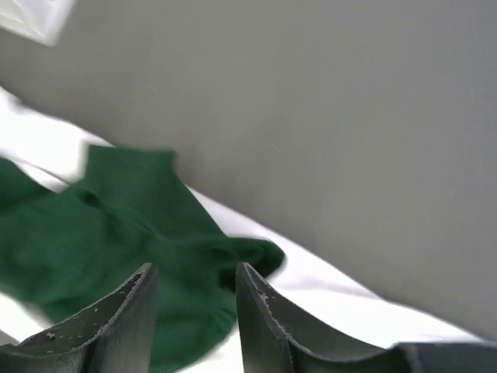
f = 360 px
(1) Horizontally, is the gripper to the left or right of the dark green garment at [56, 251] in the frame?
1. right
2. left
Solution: 1
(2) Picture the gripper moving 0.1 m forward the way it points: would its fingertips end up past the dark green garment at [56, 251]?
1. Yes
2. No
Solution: 1
